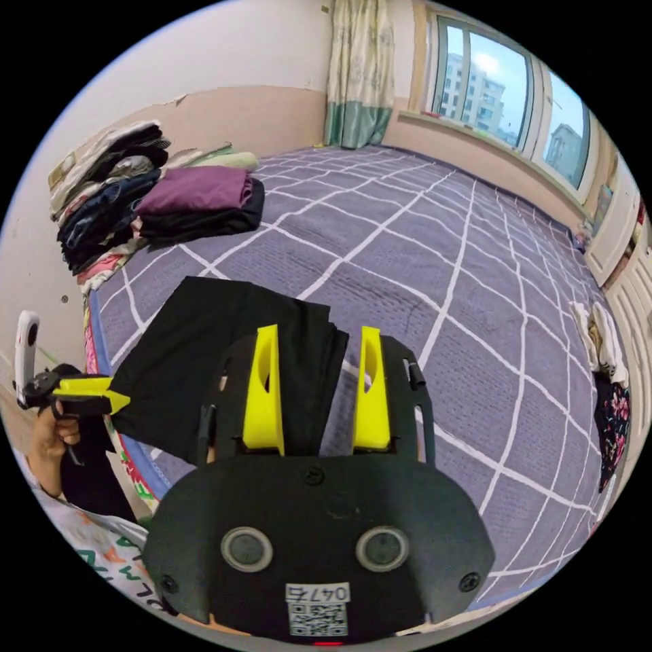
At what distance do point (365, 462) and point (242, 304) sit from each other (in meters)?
0.241

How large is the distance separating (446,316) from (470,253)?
0.799 feet

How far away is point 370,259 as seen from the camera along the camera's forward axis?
0.309 meters

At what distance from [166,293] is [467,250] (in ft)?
2.070

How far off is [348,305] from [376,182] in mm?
580

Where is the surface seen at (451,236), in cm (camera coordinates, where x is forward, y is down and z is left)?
(38.3, -23.2, -31.2)

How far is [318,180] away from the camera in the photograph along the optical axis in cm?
52.4

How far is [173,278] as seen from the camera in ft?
0.903

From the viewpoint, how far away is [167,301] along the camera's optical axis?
24.3cm

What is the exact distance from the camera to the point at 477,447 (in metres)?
0.160

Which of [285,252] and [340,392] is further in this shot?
[285,252]

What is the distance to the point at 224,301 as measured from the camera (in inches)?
9.59

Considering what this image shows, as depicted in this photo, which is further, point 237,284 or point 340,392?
point 237,284

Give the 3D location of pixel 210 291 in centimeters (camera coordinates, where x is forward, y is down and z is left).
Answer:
(25.4, -5.7, 17.6)

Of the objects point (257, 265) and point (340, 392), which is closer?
point (340, 392)

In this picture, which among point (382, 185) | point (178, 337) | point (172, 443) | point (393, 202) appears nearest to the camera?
point (172, 443)

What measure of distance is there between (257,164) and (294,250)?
0.698 metres

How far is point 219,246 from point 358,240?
27.2 cm

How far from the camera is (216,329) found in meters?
0.221

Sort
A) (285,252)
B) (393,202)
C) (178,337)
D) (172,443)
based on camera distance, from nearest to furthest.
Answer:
(172,443)
(178,337)
(285,252)
(393,202)

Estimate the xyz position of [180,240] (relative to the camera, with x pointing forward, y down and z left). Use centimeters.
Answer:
(33.0, -20.3, 33.3)

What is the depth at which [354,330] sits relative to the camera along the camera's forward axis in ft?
0.775

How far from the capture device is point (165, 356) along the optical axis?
0.638 feet
